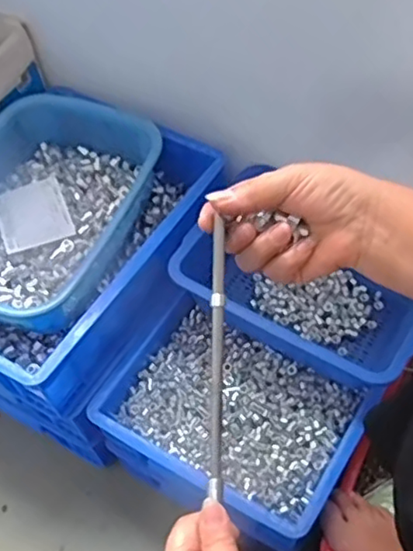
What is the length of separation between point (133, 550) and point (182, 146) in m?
0.585

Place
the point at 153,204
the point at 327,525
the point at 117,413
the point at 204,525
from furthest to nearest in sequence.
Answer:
the point at 153,204
the point at 117,413
the point at 327,525
the point at 204,525

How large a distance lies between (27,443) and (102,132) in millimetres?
491

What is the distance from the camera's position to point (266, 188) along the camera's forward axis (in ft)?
1.386

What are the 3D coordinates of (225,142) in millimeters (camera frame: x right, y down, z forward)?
(27, -184, 898)

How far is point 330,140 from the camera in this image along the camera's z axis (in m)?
0.817

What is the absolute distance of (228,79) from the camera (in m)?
0.832

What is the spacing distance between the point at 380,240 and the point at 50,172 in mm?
585

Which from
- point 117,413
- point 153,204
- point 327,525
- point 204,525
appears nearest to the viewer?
point 204,525

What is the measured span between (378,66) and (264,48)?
14.3 centimetres

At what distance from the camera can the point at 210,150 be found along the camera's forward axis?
0.853 meters

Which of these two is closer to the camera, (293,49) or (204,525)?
(204,525)

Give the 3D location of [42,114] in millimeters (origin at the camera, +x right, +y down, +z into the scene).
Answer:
(-233, -224, 915)

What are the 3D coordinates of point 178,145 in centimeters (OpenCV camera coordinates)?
(-3.8, -17.3, 86.8)

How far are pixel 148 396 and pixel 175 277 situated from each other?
16.0 cm

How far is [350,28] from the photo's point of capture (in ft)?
2.298

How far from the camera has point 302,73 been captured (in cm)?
77.4

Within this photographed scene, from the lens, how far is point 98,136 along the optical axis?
910 millimetres

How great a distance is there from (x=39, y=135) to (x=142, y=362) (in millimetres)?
370

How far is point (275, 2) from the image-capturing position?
28.64 inches

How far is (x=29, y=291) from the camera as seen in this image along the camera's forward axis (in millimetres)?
775

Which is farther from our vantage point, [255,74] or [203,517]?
[255,74]
